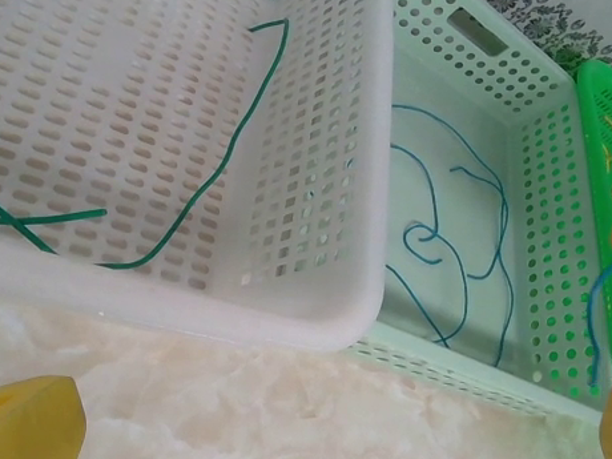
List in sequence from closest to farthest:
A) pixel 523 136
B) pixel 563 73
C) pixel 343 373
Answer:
pixel 343 373
pixel 563 73
pixel 523 136

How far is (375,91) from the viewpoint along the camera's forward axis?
28.6cm

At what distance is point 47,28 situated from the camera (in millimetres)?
300

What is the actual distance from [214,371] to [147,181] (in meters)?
0.11

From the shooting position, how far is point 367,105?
11.16 inches

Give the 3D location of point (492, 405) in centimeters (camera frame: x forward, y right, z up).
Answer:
(40.5, 14.7, -13.8)

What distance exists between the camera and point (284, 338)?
8.06 inches

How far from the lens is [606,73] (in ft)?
1.74

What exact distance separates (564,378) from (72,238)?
14.07 inches

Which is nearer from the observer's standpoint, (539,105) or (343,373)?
(343,373)

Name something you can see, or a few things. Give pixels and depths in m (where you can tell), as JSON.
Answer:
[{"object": "dark green cable", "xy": [45, 218]}, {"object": "white basket", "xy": [319, 92], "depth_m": 0.322}]

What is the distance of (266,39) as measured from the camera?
38.9 centimetres

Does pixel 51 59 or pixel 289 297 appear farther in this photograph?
pixel 51 59

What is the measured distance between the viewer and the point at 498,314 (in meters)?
0.44

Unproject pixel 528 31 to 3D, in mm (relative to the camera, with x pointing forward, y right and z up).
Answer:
(540, 239, 213)

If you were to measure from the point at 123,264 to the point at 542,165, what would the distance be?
1.317ft

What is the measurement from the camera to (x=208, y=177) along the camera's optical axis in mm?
327

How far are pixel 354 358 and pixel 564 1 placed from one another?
1.375 ft
